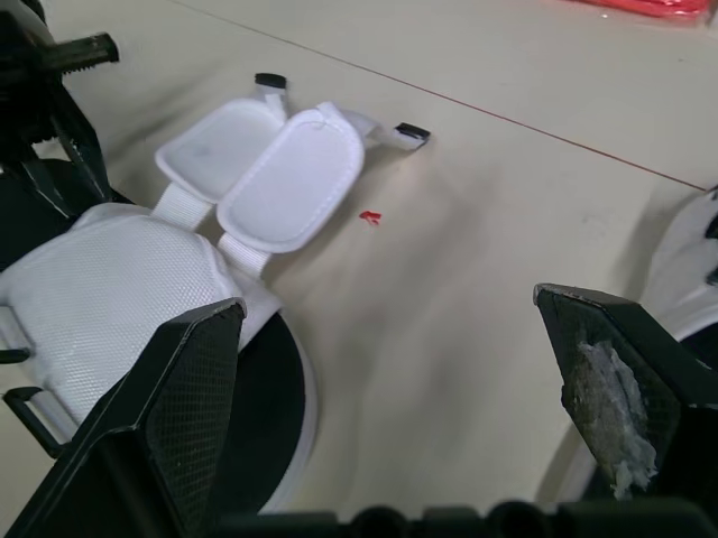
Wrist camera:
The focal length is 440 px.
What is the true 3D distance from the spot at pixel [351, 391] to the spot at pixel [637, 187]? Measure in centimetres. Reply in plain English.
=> The Euclidean distance from the spot at pixel [351, 391] to the spot at pixel [637, 187] measures 22.0 cm.
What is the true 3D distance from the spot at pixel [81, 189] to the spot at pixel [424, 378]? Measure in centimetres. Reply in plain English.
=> The Euclidean distance from the spot at pixel [81, 189] to the spot at pixel [424, 378] measures 20.0 cm.
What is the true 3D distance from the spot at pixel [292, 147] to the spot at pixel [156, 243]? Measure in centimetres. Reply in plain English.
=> The Euclidean distance from the spot at pixel [292, 147] to the spot at pixel [156, 243] measures 7.4 cm.
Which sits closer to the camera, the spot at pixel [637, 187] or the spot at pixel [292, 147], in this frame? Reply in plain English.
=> Measured from the camera, the closer of the spot at pixel [637, 187] and the spot at pixel [292, 147] is the spot at pixel [292, 147].
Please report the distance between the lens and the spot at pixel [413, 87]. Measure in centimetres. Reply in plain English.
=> The spot at pixel [413, 87] sits 33.5 cm from the camera.
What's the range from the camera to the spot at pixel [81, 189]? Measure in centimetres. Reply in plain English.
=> The spot at pixel [81, 189] has a depth from the camera of 22.6 cm.
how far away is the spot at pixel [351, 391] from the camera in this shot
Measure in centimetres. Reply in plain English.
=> As far as I can tell, the spot at pixel [351, 391] is 20.1 cm from the camera.
